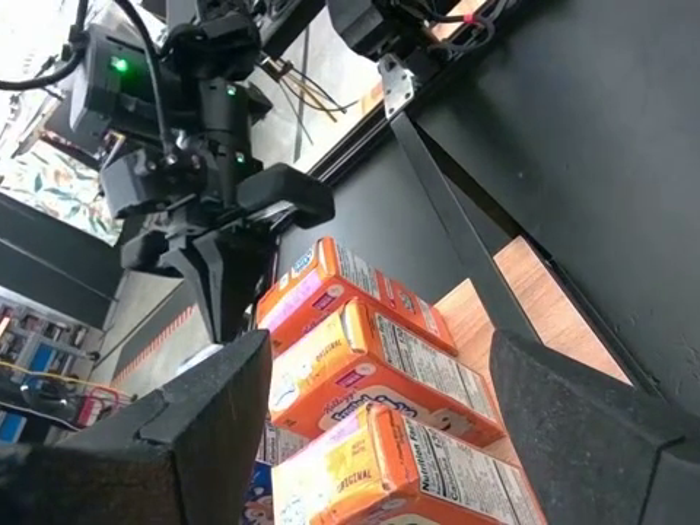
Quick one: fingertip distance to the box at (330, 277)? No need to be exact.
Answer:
about 0.17 metres
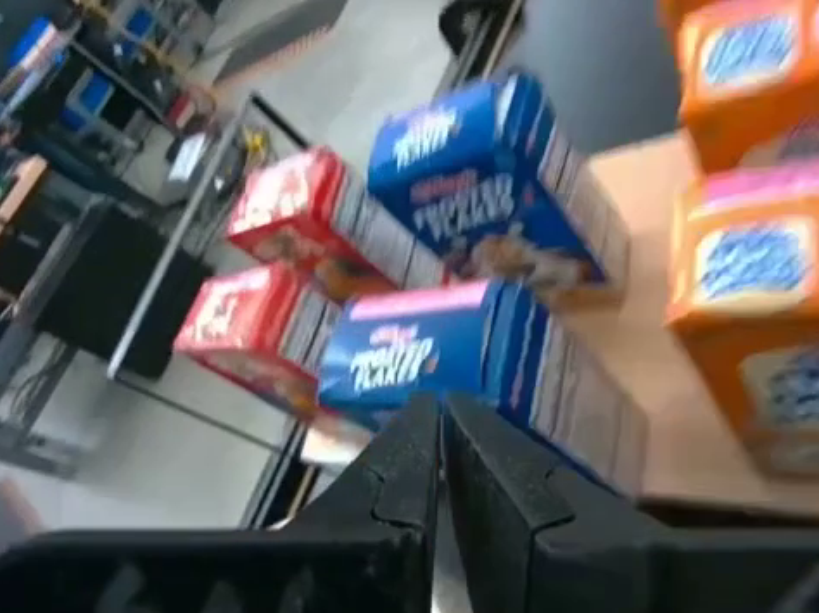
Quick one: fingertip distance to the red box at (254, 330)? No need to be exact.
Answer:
about 0.15 metres
